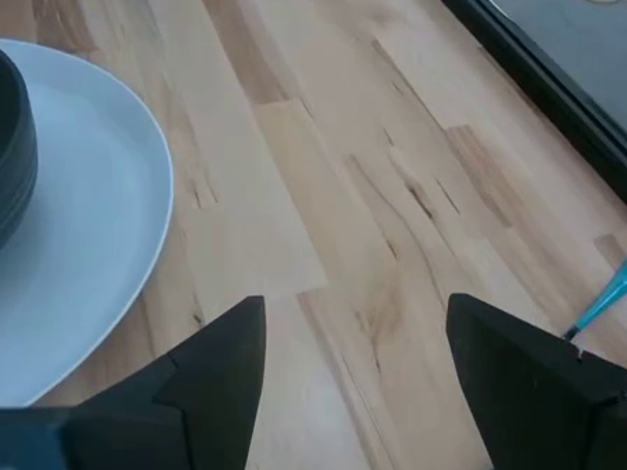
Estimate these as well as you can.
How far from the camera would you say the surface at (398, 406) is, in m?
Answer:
~0.22 m
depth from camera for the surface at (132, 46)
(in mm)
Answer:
~345 mm
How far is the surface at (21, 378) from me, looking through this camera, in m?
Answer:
~0.20 m
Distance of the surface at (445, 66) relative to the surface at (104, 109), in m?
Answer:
~0.27 m
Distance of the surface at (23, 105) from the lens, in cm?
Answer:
~19 cm
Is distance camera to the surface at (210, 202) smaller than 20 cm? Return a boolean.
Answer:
false
